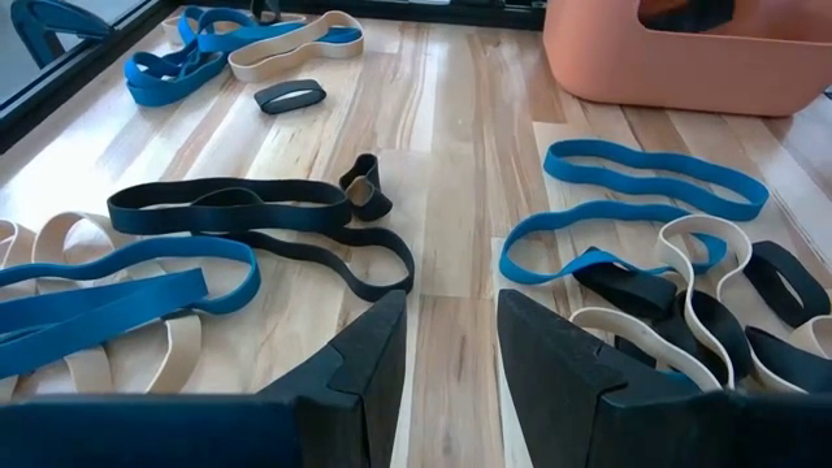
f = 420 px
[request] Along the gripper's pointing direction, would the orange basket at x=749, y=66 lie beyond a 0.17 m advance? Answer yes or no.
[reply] Yes
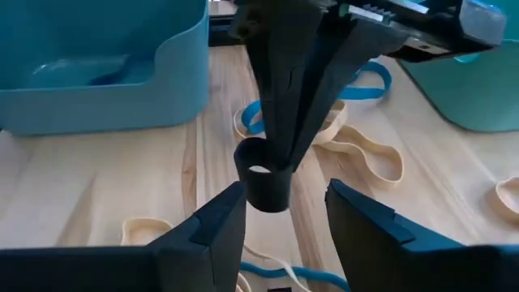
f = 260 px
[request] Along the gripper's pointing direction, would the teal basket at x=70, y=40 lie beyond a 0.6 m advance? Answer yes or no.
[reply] No
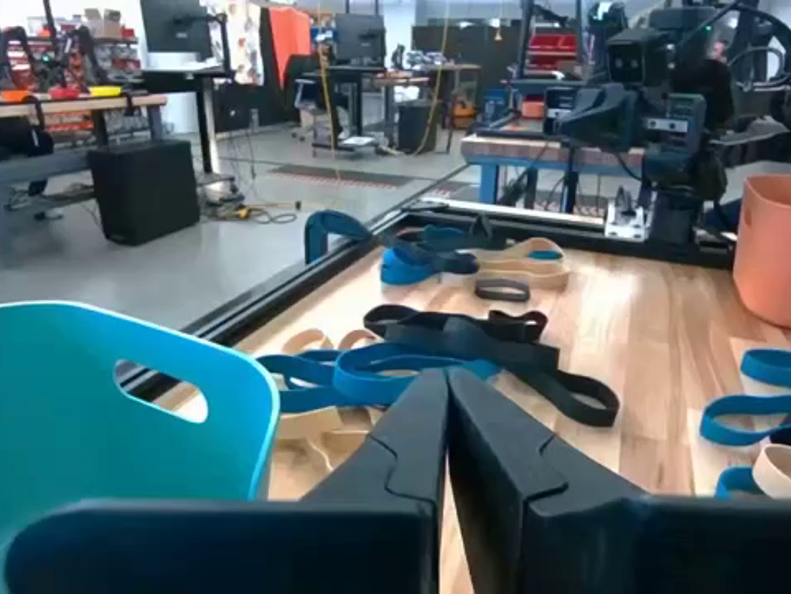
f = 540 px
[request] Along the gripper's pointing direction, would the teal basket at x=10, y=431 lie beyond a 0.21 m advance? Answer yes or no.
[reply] No
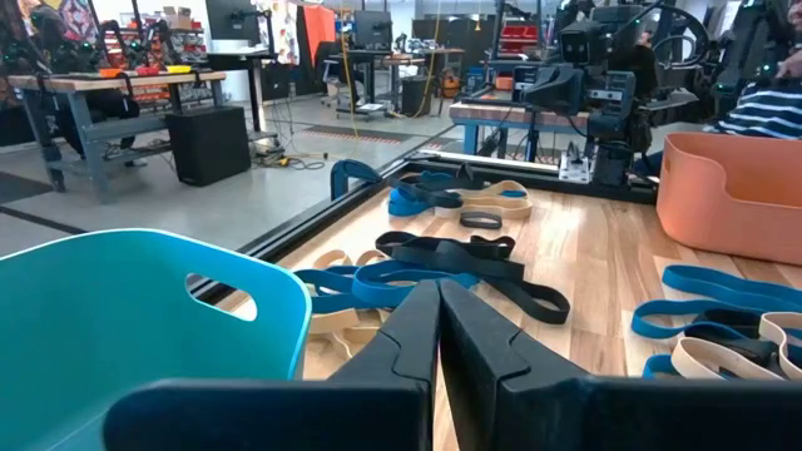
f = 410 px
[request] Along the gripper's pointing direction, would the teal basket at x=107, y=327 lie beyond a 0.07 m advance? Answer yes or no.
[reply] Yes
